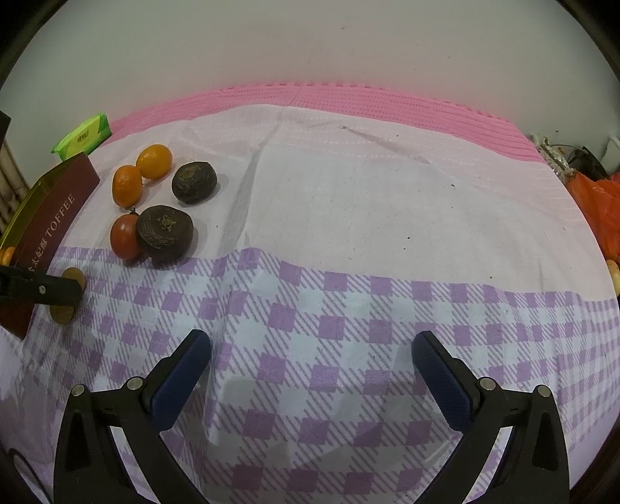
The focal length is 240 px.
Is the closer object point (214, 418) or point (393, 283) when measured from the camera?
point (214, 418)

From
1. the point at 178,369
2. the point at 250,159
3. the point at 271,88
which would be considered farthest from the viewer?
the point at 271,88

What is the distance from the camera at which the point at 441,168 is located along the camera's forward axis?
19.8cm

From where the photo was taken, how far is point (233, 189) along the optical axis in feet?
0.571

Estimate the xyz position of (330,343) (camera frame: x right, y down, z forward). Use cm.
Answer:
(0.9, 3.9, 11.1)

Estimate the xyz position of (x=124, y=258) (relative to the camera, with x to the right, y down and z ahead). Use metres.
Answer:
(-0.128, -0.003, 0.127)

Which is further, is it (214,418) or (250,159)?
(250,159)

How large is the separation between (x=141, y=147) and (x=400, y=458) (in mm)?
411

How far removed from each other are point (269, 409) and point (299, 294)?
6.0 centimetres

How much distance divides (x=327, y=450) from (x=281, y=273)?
91 millimetres

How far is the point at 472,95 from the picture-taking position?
0.298 meters

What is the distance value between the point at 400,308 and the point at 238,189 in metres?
0.141

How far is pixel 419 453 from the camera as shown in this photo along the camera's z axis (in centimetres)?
7.8

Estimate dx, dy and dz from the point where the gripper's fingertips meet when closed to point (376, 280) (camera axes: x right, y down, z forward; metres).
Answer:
(0.035, -0.027, 0.001)

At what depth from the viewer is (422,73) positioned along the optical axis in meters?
0.295

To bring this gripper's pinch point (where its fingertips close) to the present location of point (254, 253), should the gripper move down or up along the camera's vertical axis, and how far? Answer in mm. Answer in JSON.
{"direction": "up", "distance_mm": 41}

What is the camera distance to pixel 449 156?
0.216 m

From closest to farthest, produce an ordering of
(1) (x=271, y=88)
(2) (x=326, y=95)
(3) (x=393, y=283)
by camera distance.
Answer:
(3) (x=393, y=283) < (2) (x=326, y=95) < (1) (x=271, y=88)

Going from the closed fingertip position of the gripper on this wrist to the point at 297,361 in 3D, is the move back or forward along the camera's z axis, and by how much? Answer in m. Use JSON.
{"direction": "back", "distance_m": 0.024}

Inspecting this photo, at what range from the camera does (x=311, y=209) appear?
159 millimetres

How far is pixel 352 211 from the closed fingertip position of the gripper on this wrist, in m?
0.082

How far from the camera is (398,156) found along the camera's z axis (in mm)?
196

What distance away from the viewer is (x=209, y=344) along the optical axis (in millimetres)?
102

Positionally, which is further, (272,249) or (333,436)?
(272,249)

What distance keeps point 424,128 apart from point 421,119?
0.034m

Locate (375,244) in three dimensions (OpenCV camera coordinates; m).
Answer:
(0.040, -0.011, 0.144)

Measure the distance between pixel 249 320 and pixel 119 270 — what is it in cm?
11.5
